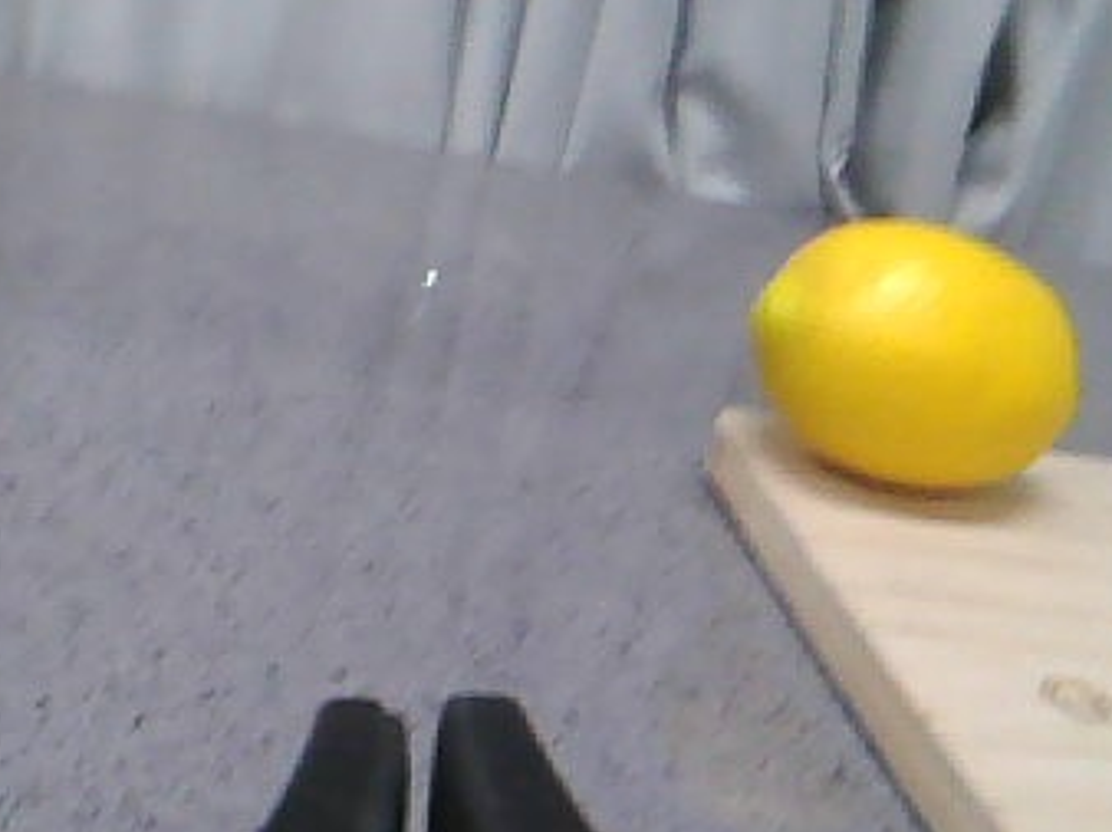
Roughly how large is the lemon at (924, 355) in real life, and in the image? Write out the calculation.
Real size ≈ 7.7 cm
Opposite edges: (758, 355), (1077, 355)
Size in the image = 1077 - 758 = 319 px
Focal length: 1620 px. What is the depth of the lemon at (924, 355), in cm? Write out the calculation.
Distance = focal length * real size / size in the image = 1620 * 7.7 / 319 = 39.1 cm
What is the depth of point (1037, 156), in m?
0.78
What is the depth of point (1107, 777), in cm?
30.6
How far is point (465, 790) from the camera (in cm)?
9.9
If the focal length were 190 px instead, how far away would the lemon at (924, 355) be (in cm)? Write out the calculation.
Distance = focal length * real size / size in the image = 190 * 7.7 / 319 = 4.6 cm
